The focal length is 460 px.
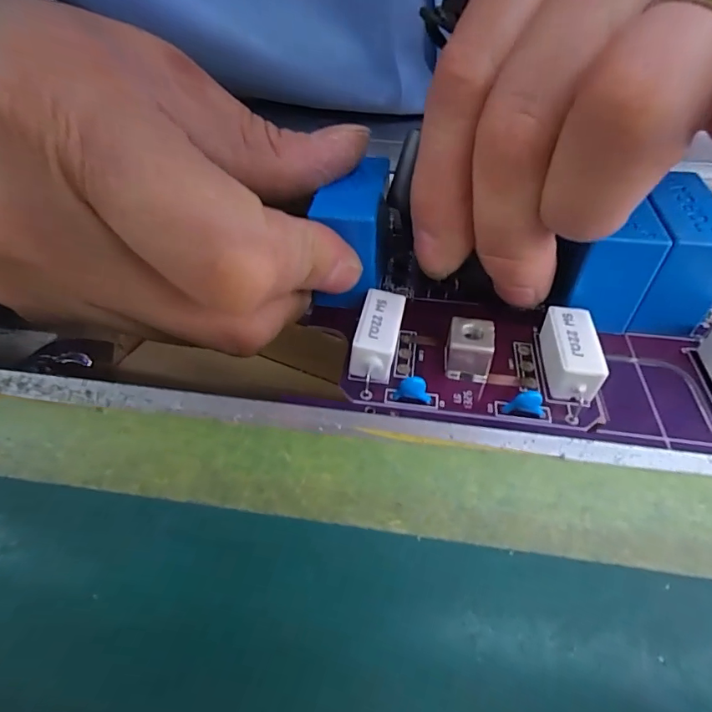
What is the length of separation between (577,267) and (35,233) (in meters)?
0.111

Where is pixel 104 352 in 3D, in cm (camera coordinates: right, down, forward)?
(-12.6, -0.2, 23.2)

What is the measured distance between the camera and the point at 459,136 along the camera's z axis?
0.091 meters

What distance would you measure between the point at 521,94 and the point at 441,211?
1.11 inches

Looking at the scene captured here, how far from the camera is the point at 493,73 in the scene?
0.084 meters

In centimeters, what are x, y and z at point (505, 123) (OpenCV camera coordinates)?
(2.6, -4.0, 8.1)

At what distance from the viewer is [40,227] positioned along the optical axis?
3.23 inches

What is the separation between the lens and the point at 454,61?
3.43 inches

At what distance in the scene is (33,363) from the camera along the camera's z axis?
0.665 feet

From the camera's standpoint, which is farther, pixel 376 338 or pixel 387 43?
pixel 387 43

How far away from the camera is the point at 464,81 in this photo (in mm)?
87

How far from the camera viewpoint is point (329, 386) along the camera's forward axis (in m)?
0.240

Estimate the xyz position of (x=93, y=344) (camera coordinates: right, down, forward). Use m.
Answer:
(-0.129, -0.006, 0.227)

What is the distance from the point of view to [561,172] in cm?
7.8

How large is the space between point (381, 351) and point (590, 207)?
1.87 inches

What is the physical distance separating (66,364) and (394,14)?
0.644 ft

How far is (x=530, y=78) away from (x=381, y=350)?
5.6cm

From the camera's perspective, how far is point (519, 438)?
3.51 inches

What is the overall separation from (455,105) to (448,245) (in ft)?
0.095
